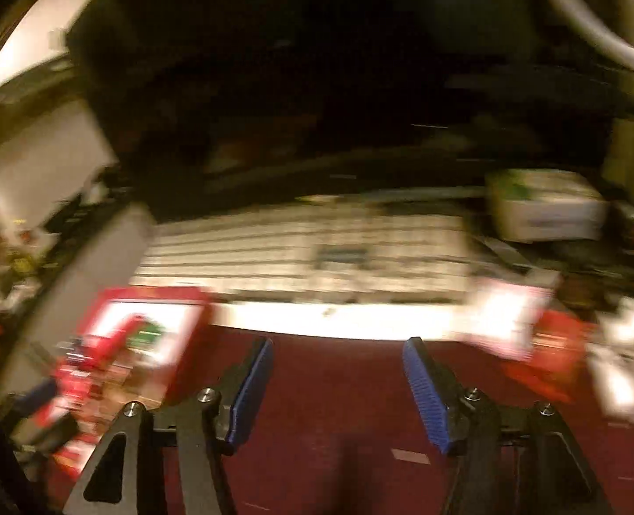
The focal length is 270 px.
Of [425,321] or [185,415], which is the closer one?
[185,415]

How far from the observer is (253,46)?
0.663ft

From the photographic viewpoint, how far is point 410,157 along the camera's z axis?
0.259 meters

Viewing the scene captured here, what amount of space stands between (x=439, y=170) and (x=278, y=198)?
0.199 metres

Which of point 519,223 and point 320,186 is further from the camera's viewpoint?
point 320,186

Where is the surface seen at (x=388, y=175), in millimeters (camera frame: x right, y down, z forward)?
(78, -91, 283)

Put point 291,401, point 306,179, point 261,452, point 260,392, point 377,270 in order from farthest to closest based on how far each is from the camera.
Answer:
point 306,179, point 377,270, point 291,401, point 261,452, point 260,392

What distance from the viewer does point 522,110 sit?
0.571 ft

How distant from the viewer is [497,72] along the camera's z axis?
0.159m

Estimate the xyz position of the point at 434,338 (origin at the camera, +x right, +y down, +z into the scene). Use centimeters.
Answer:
(9.3, 6.4, 19.4)

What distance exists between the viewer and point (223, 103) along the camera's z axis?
255 mm

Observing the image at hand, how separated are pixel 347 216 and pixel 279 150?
10.8 centimetres

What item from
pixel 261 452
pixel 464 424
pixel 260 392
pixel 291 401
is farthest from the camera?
pixel 291 401

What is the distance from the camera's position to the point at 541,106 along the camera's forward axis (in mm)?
159

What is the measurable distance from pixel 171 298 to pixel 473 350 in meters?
0.325

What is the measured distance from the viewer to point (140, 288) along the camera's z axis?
1.032 feet

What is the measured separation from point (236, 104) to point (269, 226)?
15.0cm

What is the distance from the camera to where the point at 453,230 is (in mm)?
241

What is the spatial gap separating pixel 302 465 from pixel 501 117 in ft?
1.110

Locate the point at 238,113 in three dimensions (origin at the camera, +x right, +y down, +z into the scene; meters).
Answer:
(-0.090, -0.160, 0.262)

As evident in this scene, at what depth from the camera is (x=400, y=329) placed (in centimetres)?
20.9

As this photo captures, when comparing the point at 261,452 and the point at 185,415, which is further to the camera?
the point at 261,452
